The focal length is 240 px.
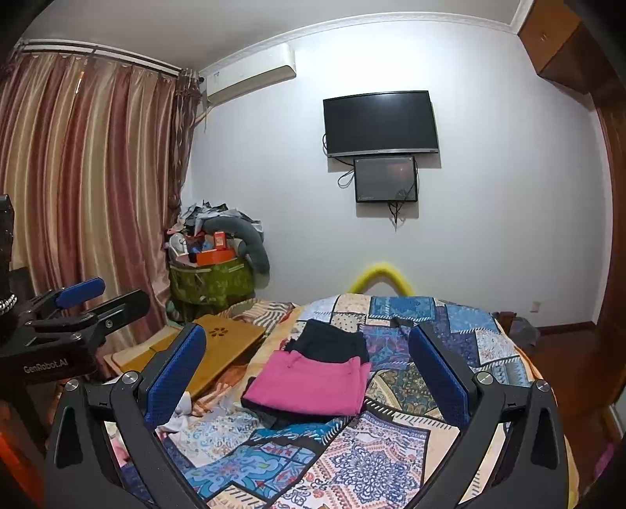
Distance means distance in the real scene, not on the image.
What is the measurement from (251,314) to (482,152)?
171.6 cm

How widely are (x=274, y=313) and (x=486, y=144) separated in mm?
1686

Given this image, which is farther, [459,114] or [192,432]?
[459,114]

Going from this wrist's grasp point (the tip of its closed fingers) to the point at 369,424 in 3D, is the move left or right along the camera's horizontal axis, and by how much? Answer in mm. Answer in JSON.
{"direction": "right", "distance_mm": 120}

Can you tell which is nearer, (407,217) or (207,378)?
(207,378)

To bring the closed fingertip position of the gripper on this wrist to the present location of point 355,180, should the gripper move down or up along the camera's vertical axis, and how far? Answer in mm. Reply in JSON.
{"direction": "up", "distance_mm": 545}

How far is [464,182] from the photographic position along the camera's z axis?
125.4 centimetres

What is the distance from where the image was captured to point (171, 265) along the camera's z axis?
174.4 cm

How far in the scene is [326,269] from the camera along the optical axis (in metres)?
1.751

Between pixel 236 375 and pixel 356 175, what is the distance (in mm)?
1307

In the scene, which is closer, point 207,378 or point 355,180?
point 207,378

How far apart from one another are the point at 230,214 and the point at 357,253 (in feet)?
3.243

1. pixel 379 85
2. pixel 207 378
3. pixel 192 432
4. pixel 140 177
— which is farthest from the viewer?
pixel 140 177

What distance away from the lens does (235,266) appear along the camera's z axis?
1.734m

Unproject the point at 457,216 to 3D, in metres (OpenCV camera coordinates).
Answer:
(0.976, -0.282, 1.321)

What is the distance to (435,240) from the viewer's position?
1.413 metres

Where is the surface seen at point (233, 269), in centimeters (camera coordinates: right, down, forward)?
(-52.7, 6.6, 171.1)

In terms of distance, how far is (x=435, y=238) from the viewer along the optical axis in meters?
1.410

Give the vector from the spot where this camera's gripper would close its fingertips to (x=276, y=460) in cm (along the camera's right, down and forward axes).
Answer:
(-4.4, 25.3, 13.0)

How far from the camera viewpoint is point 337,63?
4.436 ft

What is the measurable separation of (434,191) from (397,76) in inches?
34.23

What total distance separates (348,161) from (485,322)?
1.286 metres

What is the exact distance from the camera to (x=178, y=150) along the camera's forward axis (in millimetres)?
1832

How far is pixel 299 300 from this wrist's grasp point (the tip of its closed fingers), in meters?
1.778

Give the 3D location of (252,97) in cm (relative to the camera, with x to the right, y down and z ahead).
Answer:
(-45.3, -138.1, 167.7)

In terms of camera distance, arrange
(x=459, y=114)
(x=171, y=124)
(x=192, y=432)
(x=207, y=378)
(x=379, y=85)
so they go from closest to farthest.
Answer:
1. (x=192, y=432)
2. (x=207, y=378)
3. (x=459, y=114)
4. (x=379, y=85)
5. (x=171, y=124)

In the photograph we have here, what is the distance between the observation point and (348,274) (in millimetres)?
1692
